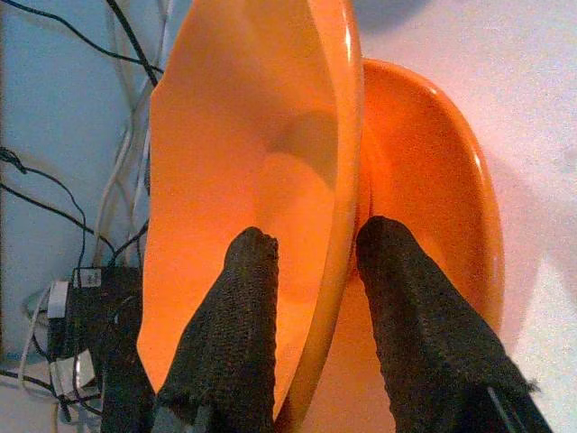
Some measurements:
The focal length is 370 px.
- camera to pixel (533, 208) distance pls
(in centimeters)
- Roughly 13.2 cm.
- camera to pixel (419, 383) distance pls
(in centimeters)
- Roughly 6.4 cm.
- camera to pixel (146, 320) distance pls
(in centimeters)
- Roughly 22.1 cm.
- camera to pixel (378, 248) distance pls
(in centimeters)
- Roughly 8.9 cm.
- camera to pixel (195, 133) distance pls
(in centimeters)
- Roughly 20.8 cm.
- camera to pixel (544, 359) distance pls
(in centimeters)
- Roughly 12.6 cm.
